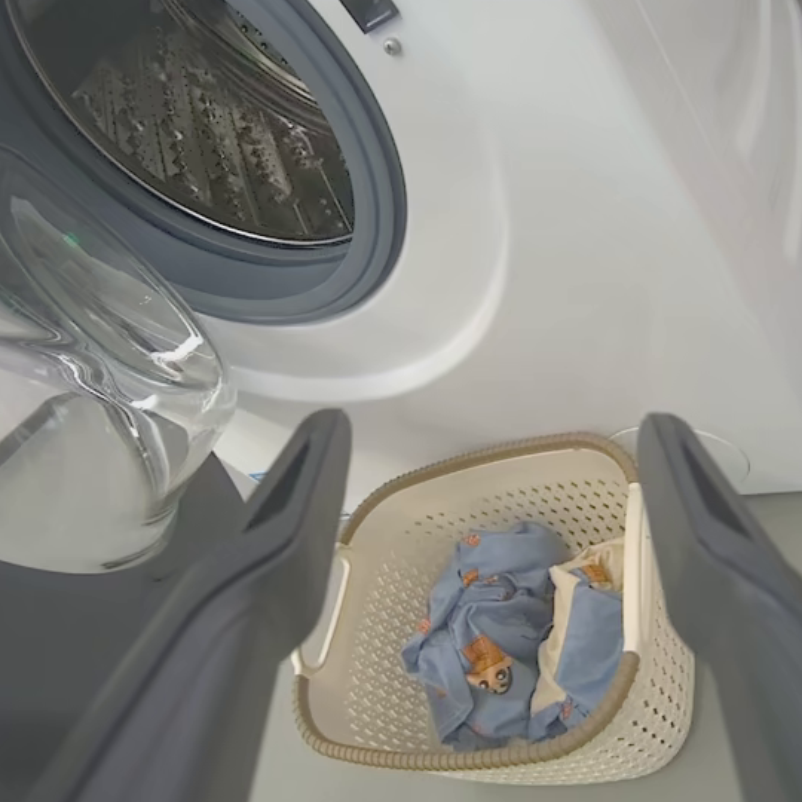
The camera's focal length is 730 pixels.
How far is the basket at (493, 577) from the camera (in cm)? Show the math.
Actual span: about 24.5 cm
Edge pixels: (493, 449), (493, 781)
Apparent span = 781 - 449 = 332 px
Depth = focal length * actual span / apparent span = 730 * 24.5 / 332 = 53.9 cm
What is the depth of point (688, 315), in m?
0.419
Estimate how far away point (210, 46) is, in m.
0.786
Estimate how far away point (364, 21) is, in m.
0.346
